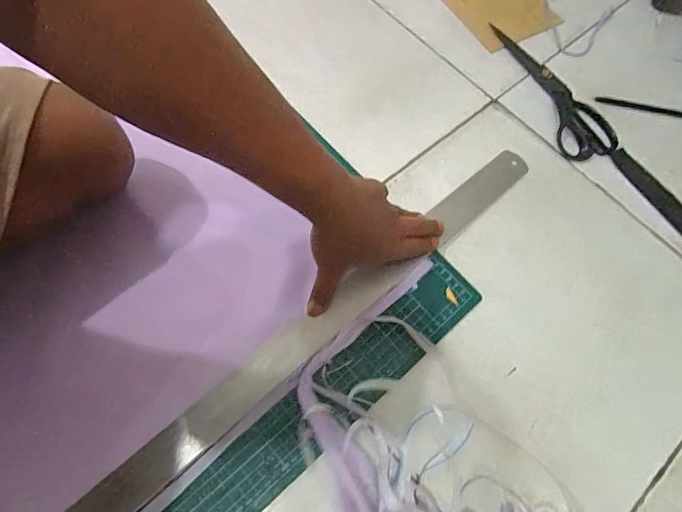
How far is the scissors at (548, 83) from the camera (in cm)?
56.9
